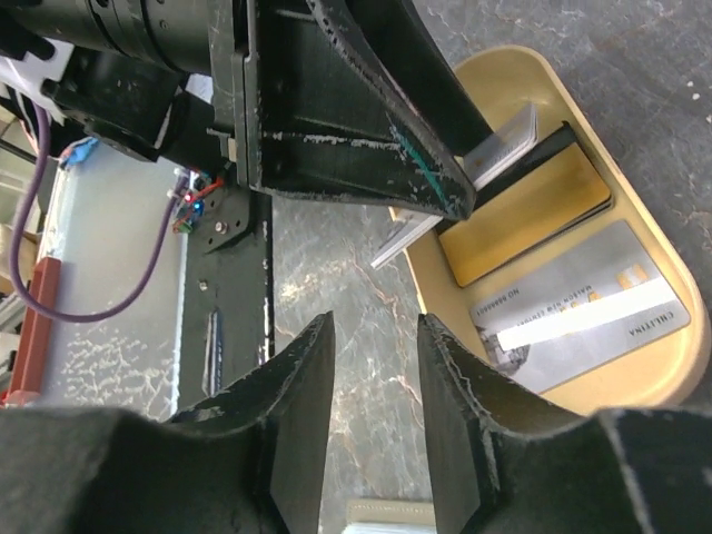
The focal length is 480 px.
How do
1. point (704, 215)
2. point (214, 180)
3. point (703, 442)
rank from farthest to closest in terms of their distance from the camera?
point (214, 180), point (704, 215), point (703, 442)

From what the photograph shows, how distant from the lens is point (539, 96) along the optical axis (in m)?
0.251

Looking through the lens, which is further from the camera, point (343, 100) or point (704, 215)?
point (704, 215)

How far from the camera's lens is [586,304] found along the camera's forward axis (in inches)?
8.23

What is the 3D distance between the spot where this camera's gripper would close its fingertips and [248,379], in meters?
0.062

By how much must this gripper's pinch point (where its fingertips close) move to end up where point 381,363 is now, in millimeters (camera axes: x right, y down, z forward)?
(9, 40, 136)

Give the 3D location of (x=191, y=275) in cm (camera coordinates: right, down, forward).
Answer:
(-15.1, 0.8, 45.4)

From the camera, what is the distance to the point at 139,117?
1.219 feet

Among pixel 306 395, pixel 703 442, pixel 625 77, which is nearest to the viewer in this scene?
pixel 703 442

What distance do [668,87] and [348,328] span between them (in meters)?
0.217

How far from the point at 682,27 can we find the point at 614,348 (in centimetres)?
15.8

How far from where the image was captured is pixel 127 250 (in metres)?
0.577

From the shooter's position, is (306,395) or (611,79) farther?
(611,79)

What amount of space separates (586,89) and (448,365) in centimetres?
21.1

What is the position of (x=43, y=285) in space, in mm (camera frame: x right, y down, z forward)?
(-434, 26, 689)

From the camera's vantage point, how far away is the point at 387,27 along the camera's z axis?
0.203 meters

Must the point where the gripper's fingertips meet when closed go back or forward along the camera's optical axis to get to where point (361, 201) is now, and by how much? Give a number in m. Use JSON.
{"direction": "forward", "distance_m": 0.032}

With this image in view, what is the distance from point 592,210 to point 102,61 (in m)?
0.342

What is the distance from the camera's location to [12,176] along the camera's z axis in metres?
4.045

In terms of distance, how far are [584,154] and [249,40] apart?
0.530ft

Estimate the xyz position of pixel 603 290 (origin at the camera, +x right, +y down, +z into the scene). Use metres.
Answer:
(0.109, 0.011, 0.206)

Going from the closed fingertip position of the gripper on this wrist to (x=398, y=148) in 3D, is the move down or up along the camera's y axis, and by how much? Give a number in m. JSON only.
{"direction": "up", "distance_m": 0.059}

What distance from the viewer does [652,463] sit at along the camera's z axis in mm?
30

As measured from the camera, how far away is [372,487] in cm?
26.5

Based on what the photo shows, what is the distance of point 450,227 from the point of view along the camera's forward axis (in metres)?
0.266

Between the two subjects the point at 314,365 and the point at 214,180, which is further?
the point at 214,180

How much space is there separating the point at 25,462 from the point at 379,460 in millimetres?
255
